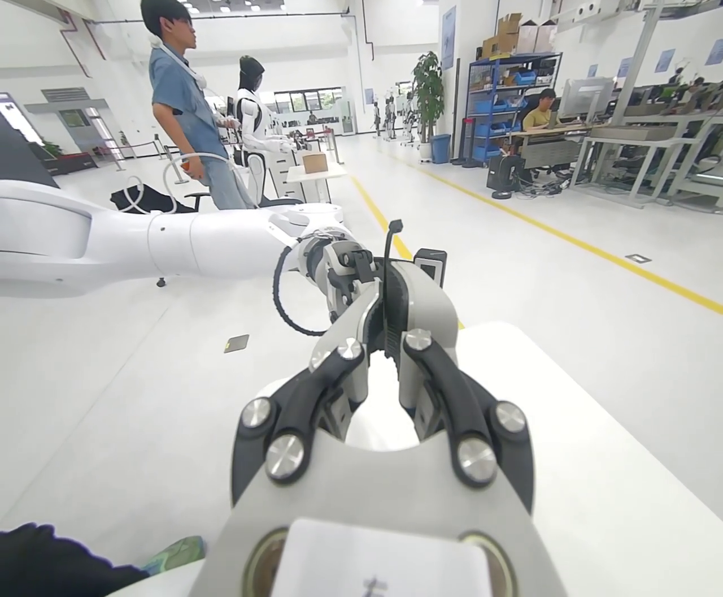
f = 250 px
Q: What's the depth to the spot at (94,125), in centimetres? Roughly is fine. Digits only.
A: 494
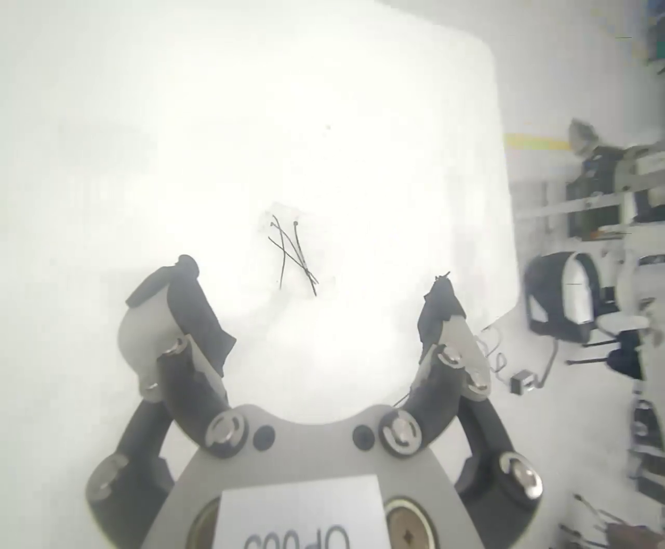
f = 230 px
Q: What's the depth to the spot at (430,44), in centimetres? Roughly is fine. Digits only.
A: 41
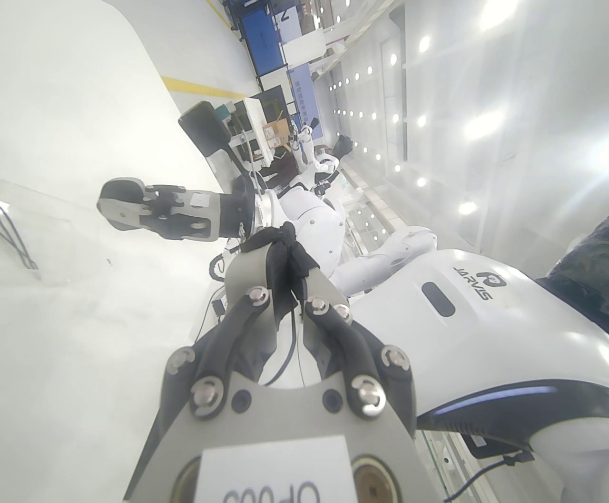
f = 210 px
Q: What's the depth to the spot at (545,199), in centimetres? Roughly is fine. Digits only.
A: 286
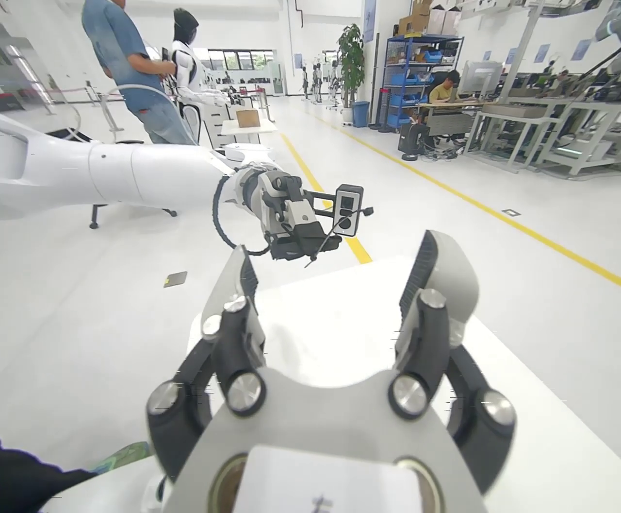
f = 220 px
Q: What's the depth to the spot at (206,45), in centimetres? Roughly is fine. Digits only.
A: 519
